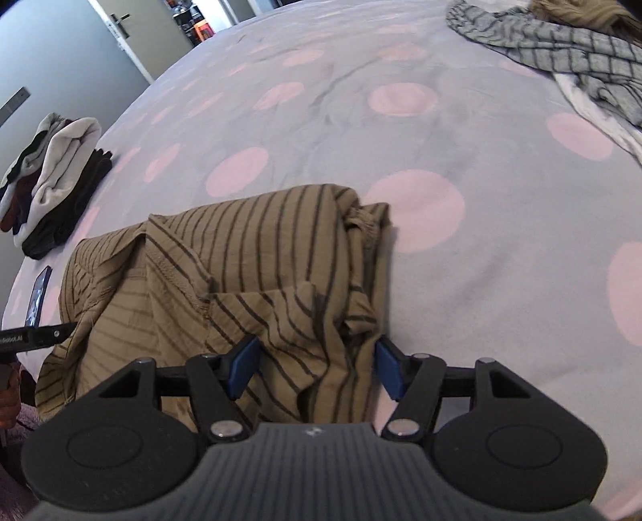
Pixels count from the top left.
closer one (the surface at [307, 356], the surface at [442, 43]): The surface at [307, 356].
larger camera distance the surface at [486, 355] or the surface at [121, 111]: The surface at [121, 111].
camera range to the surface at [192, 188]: 298 mm.
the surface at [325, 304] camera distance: 120 mm.
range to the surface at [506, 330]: 130 mm.
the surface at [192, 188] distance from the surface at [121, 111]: 1979 mm.
